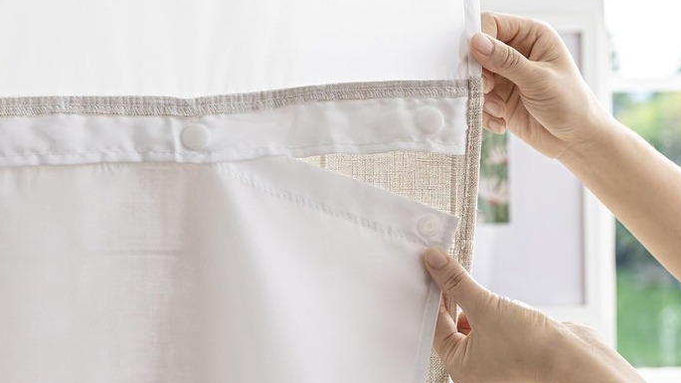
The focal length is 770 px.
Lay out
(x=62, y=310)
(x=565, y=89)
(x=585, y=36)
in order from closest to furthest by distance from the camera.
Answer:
(x=62, y=310), (x=565, y=89), (x=585, y=36)

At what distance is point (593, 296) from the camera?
213 cm

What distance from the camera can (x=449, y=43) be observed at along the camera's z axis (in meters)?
0.77

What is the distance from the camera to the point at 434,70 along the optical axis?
76 cm

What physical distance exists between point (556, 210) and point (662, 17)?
2.55 ft

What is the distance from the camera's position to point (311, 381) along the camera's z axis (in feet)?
2.35

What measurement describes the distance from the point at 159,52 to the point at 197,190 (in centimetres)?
13

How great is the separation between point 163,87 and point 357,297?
0.27 metres

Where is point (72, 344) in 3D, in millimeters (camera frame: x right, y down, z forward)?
(-241, 138, 687)

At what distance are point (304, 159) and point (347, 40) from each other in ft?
0.41

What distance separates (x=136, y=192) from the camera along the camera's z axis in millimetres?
703

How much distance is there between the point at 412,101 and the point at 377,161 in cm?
7

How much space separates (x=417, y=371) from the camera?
0.76 meters

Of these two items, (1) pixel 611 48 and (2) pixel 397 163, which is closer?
(2) pixel 397 163

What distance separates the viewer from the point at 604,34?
219cm

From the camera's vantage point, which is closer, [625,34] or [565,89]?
[565,89]

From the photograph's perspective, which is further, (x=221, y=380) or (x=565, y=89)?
(x=565, y=89)

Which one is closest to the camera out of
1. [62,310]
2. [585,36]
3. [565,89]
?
[62,310]

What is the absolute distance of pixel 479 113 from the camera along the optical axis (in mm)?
769

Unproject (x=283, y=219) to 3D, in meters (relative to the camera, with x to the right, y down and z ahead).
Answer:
(-0.05, 0.03, 0.73)

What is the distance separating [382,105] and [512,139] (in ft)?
4.76

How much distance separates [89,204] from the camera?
69 cm

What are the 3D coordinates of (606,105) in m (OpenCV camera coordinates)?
(0.77, -0.25, 2.22)
